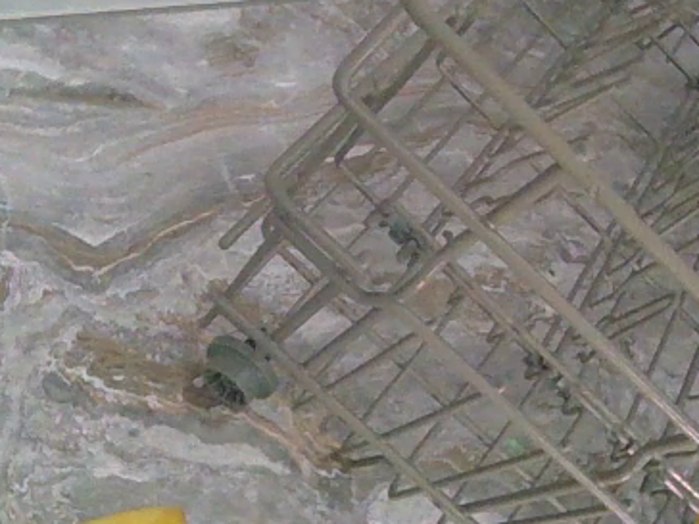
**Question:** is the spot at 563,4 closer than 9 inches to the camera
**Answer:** no

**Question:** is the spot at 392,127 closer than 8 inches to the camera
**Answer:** no

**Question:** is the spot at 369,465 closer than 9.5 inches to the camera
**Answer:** no

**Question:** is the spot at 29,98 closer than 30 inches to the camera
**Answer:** yes

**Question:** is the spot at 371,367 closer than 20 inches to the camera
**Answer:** yes

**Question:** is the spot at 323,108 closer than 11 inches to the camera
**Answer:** no

